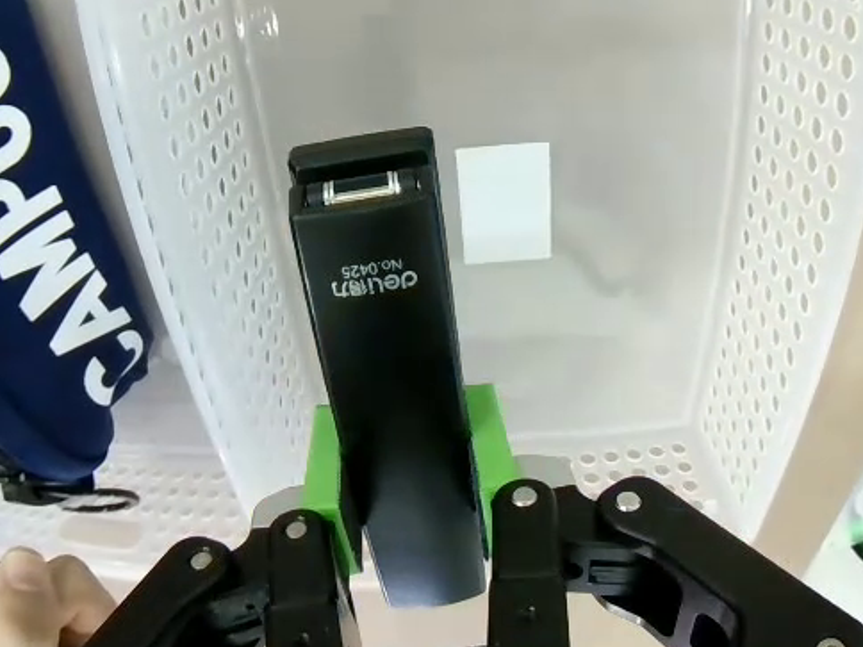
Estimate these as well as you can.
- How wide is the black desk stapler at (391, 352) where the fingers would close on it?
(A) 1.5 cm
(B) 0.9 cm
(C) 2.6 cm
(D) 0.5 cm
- C
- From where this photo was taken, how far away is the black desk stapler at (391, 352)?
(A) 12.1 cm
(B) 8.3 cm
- A
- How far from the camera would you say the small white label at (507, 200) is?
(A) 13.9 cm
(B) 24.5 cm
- B
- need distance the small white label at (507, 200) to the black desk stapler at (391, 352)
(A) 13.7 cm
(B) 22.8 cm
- A
